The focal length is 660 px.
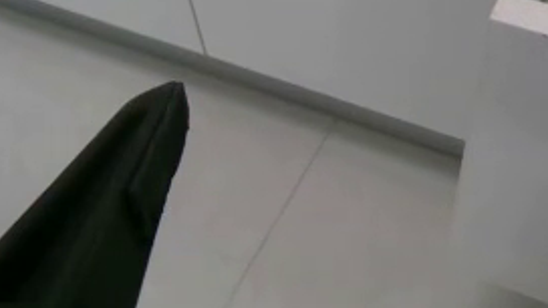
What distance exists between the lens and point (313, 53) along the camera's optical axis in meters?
0.690

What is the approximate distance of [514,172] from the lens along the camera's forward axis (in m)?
0.268

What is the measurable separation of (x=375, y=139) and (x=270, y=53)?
161mm

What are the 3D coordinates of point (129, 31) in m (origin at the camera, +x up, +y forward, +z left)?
(0.159, 0.892, 0.180)

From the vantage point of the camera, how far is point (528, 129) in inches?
9.68

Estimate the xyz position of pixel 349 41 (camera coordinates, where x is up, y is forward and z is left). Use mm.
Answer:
(111, 645, -76)

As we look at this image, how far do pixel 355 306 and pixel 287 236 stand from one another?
0.110m

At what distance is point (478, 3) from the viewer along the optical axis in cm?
52.4

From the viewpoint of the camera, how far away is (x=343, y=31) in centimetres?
64.0

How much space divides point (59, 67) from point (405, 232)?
518 mm

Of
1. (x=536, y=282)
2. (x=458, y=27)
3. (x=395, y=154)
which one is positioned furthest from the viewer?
(x=395, y=154)

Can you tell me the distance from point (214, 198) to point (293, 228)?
0.326ft

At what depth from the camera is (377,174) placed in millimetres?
748

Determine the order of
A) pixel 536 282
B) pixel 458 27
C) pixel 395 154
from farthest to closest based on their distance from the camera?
pixel 395 154
pixel 458 27
pixel 536 282

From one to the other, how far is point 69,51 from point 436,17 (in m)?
0.562

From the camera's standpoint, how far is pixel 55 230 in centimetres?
9.8

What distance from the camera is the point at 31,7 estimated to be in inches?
38.54

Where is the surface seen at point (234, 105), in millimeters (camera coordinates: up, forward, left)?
(60, 834, 44)

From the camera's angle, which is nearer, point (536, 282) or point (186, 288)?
point (536, 282)

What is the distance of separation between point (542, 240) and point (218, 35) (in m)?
0.525

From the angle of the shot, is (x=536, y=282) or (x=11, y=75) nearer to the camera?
(x=536, y=282)

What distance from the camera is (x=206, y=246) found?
28.94 inches
